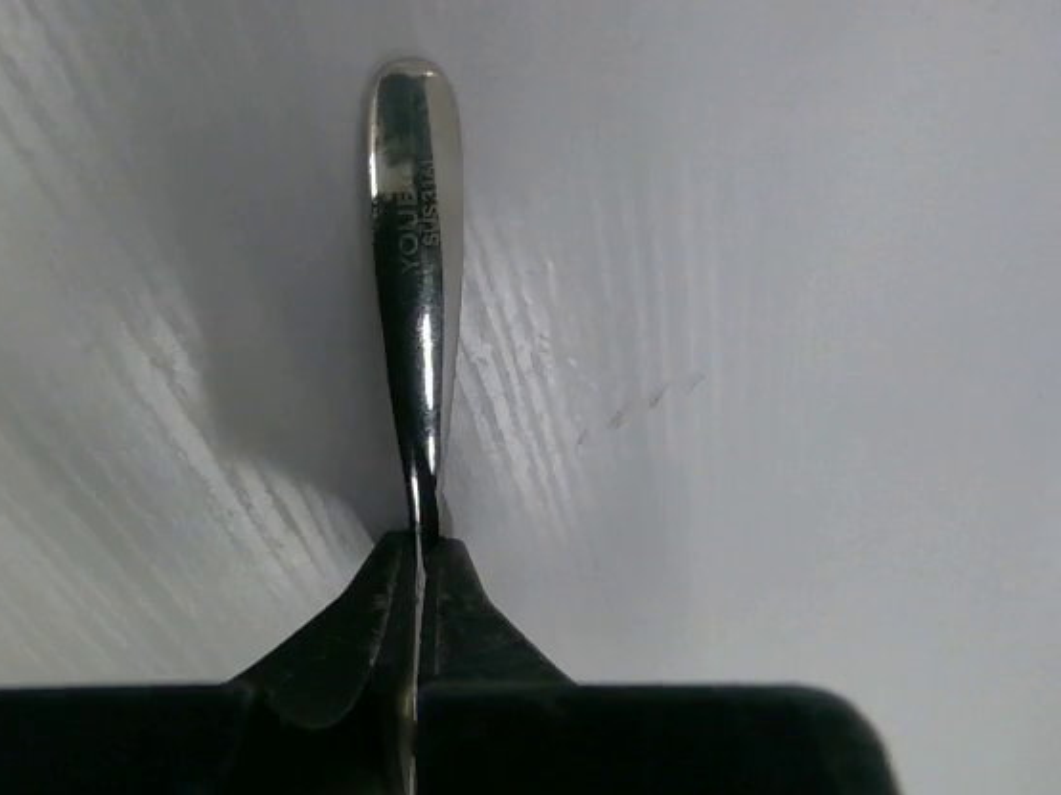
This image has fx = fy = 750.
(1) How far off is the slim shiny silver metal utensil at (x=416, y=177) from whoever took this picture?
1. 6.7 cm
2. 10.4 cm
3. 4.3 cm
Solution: 2. 10.4 cm
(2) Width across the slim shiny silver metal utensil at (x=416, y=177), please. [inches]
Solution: 0.5 in
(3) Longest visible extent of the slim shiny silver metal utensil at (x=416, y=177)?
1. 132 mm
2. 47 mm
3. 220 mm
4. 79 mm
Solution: 4. 79 mm
